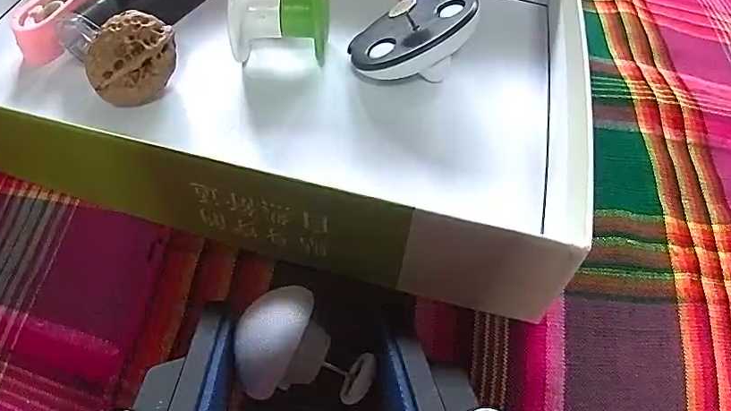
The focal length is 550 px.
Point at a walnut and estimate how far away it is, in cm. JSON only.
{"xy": [131, 58], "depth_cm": 16.3}
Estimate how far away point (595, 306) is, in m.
0.127
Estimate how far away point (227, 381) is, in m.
0.102
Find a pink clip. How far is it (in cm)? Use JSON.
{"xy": [36, 22], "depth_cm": 19.9}
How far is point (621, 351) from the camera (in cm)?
11.9
